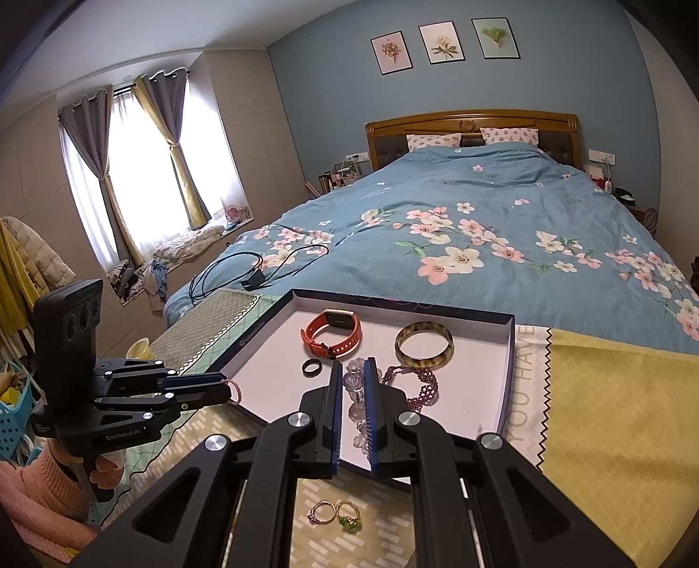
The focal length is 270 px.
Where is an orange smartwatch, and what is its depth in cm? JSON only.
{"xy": [336, 318], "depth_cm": 32.7}
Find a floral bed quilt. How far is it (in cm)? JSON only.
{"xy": [496, 227], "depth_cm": 68.1}
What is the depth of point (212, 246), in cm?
208.1
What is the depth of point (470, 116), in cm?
154.0
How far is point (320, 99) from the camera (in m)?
2.120
